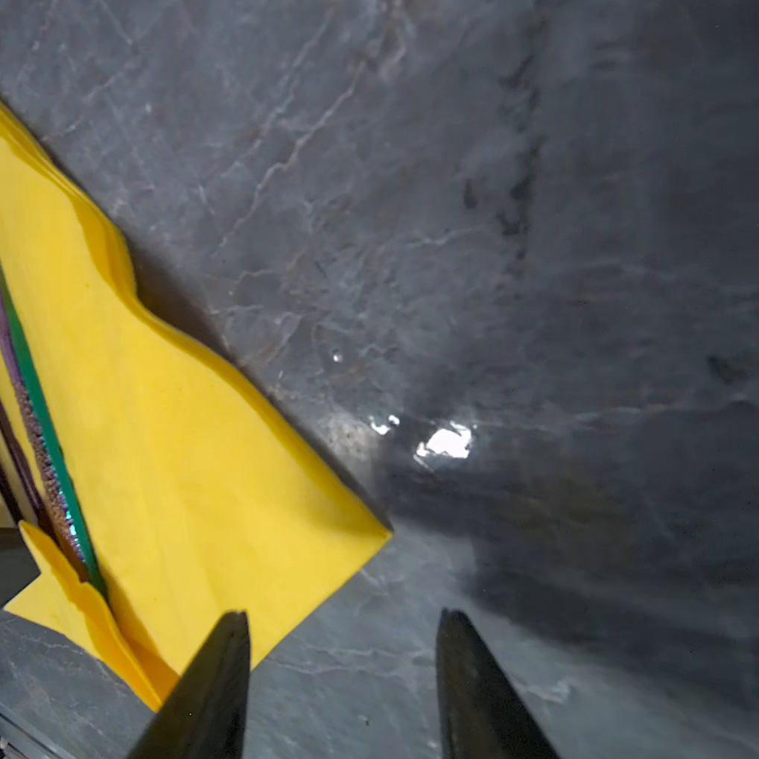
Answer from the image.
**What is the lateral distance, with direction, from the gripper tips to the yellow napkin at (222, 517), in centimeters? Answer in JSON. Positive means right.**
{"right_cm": -2.9}

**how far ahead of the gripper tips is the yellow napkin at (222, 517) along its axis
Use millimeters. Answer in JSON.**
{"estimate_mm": 36}

